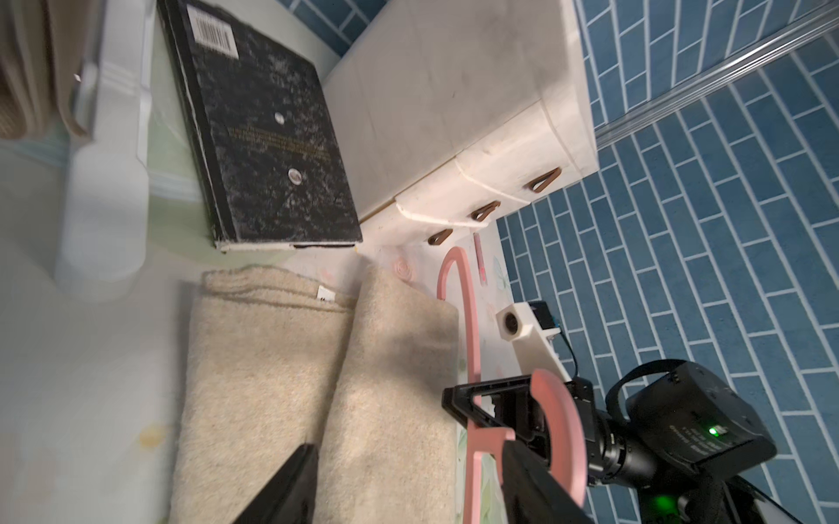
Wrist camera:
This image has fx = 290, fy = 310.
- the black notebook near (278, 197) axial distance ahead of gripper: 217 millimetres.
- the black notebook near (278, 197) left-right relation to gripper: Left.
